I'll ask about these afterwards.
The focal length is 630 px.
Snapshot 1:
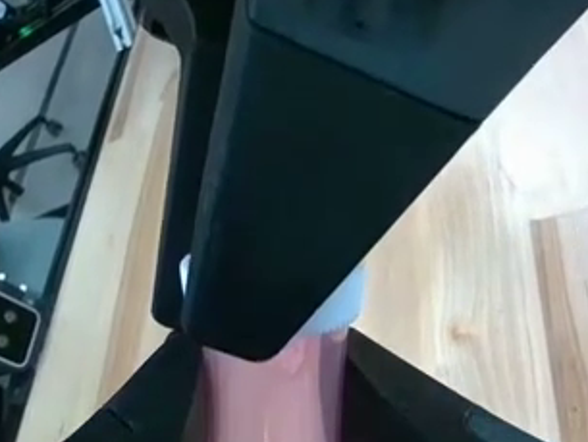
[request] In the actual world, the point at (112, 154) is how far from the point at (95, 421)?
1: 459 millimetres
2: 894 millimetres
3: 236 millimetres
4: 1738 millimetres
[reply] 1
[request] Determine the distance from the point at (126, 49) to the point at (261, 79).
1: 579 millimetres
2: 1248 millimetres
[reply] 1
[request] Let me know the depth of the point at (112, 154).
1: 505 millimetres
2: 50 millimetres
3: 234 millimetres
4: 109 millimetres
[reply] 1
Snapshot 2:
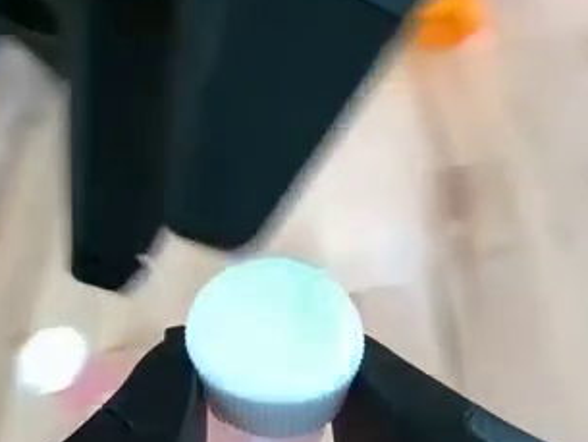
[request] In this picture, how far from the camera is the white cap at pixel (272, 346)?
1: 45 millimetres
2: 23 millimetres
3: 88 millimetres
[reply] 3
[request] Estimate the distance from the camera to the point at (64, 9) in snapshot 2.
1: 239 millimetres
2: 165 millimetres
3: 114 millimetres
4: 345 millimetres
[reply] 3
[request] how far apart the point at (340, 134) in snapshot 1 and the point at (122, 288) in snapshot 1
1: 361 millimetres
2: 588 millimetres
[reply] 1
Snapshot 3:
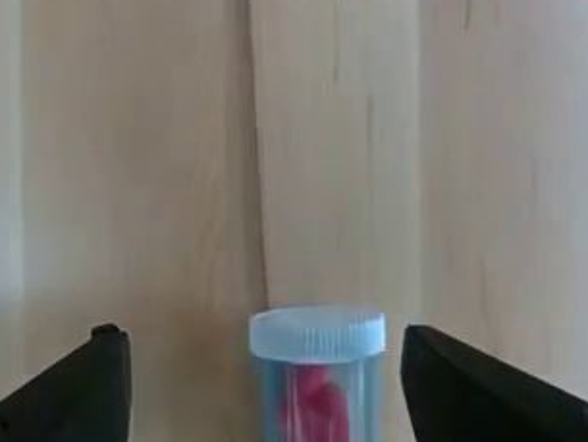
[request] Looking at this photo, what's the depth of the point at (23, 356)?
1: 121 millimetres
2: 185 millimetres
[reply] 1
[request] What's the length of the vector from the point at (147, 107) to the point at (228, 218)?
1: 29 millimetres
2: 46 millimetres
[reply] 1
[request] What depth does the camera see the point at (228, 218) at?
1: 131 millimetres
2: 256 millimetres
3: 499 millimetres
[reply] 1
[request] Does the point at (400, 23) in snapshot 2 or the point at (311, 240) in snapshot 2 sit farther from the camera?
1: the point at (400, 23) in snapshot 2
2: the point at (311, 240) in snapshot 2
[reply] 2
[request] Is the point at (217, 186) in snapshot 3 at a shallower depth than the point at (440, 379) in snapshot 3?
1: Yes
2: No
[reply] 2
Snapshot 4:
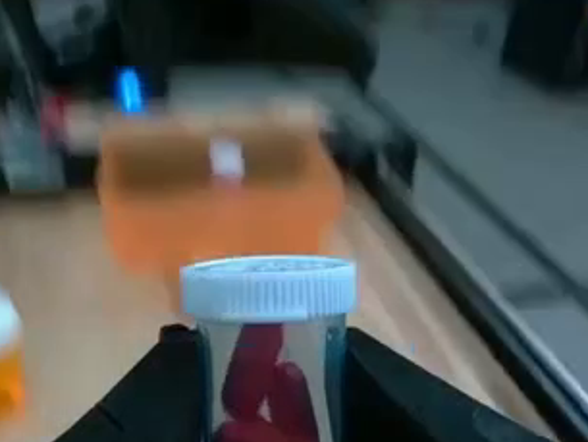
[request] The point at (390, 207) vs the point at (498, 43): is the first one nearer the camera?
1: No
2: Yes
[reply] 2
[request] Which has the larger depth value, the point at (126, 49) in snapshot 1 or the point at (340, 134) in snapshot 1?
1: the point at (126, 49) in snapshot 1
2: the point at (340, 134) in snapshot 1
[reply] 1
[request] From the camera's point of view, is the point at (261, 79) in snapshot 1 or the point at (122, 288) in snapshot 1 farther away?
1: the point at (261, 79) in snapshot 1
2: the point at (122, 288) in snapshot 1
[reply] 2
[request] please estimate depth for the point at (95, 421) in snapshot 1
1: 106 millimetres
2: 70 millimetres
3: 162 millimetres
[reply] 2
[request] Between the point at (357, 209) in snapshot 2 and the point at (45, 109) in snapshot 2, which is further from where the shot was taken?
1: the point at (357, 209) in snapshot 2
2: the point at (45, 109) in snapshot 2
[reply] 2
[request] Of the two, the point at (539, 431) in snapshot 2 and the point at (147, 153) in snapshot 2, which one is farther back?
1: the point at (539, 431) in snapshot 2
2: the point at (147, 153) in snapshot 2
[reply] 1
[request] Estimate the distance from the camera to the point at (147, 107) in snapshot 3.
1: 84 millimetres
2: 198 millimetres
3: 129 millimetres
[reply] 3
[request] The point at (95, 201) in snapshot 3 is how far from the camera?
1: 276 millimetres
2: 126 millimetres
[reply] 2
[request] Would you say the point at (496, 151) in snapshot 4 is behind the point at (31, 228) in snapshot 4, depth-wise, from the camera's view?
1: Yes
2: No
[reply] 1
